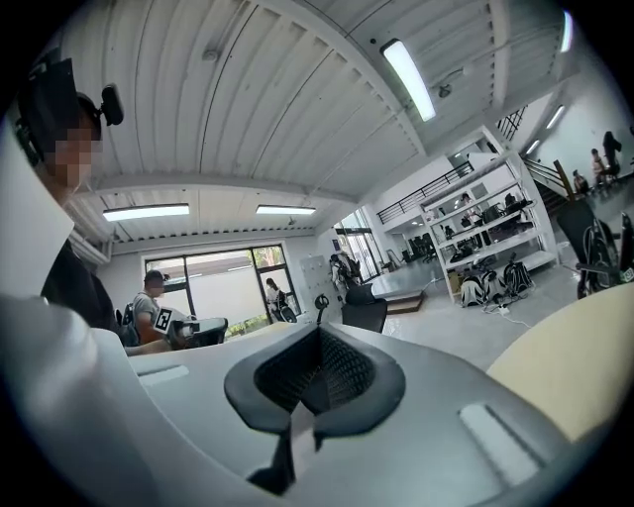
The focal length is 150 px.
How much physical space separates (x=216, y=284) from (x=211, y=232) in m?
1.239

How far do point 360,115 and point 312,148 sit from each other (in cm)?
77.3

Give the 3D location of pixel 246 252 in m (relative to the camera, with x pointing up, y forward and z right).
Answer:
(-0.053, 3.789, -1.981)

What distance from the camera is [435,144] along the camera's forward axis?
2.173 metres

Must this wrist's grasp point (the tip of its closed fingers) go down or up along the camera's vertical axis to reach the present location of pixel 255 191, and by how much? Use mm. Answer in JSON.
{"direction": "up", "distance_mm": 932}

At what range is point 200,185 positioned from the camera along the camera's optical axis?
1499 millimetres

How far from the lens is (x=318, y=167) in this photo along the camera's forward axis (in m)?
2.320

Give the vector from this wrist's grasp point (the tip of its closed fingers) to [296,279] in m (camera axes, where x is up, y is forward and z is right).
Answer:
(-0.783, 4.015, -0.637)

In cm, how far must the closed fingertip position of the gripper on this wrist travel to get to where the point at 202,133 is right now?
196.7

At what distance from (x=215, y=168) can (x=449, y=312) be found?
3.980 metres

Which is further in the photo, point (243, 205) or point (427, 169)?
point (427, 169)

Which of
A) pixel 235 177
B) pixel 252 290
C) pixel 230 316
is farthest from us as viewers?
pixel 252 290

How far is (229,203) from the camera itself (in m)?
2.350

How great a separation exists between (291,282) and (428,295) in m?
3.523

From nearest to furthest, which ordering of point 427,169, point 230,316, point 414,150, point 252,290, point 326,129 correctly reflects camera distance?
point 326,129 < point 414,150 < point 230,316 < point 252,290 < point 427,169

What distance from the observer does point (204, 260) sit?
3.058 metres

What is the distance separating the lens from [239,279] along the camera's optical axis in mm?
3475

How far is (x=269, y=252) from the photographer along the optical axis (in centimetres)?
420.1

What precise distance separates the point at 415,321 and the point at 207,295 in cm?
425.0

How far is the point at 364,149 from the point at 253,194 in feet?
6.664

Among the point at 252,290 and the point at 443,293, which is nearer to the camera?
the point at 443,293

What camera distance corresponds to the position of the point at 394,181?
9.993ft

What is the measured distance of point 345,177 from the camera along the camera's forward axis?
9.274 feet

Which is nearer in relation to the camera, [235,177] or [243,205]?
[235,177]

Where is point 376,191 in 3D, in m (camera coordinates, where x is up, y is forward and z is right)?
(1.437, 3.398, 1.406)

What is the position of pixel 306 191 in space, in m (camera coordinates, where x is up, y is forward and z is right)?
(1.093, 2.675, -0.243)

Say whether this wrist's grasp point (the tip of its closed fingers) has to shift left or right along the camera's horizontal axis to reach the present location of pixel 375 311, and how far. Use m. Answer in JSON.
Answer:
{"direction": "right", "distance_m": 0.440}
